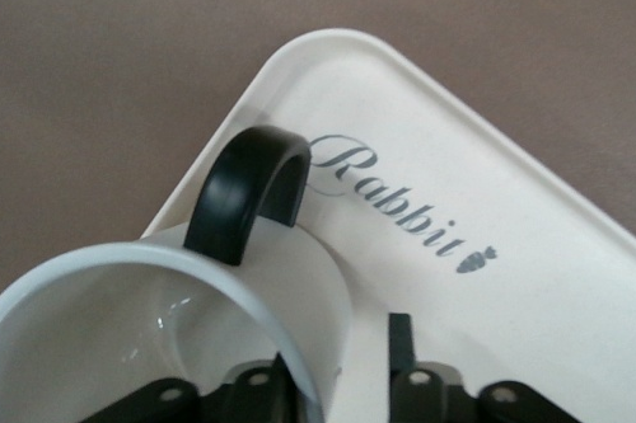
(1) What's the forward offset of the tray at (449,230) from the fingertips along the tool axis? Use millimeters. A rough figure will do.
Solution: 31
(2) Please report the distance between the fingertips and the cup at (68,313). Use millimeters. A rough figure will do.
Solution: 86
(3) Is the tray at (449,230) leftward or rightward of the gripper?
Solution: right
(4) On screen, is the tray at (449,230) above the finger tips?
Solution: yes
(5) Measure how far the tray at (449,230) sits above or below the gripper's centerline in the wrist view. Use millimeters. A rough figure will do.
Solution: up 37
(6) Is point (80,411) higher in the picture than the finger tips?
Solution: no
